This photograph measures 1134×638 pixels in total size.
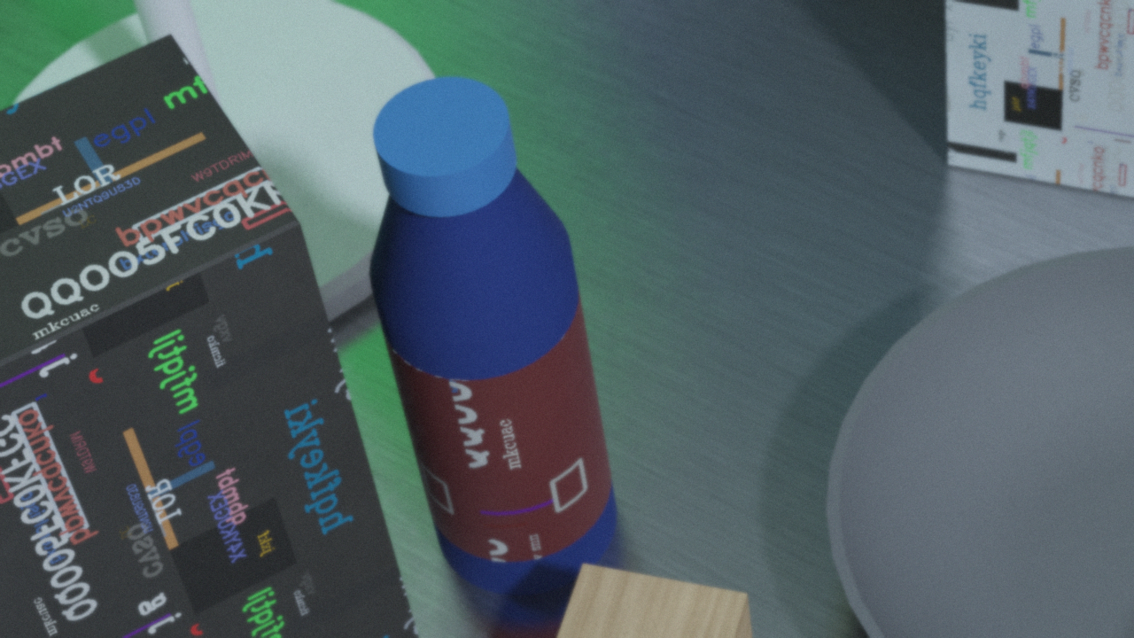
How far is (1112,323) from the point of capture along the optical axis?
697 mm

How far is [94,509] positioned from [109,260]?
5.9cm

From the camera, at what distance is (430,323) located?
61.0 cm

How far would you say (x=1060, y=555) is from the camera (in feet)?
2.205

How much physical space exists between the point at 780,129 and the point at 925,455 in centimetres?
13.6

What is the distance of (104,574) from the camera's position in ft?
1.937

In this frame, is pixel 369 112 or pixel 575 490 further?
pixel 369 112

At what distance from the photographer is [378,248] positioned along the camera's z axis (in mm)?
617

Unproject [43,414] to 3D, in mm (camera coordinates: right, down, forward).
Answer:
(-106, 19, 549)

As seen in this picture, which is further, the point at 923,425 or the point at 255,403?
the point at 923,425

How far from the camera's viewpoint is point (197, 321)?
0.553 m

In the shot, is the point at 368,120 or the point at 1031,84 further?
the point at 368,120

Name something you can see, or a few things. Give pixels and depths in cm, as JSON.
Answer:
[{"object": "bottle", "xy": [488, 345], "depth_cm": 61.2}]

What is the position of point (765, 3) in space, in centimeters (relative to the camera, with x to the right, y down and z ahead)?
(6.0, -9.5, 81.6)

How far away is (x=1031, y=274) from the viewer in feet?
2.270

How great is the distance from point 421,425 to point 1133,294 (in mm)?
189

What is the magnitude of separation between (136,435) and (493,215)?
0.093 metres

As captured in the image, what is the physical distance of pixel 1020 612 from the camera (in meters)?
0.663
